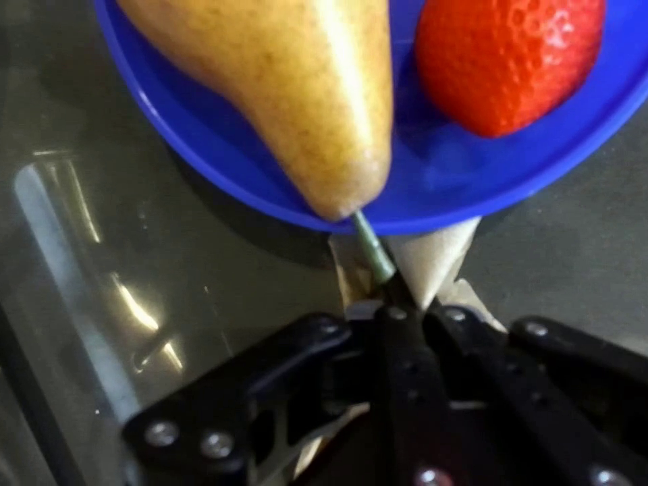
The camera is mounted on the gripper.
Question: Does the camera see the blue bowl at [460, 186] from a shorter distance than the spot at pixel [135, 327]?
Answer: yes

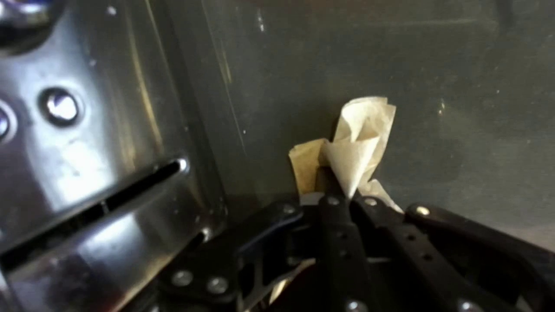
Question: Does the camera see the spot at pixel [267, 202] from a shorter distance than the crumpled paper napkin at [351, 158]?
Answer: no

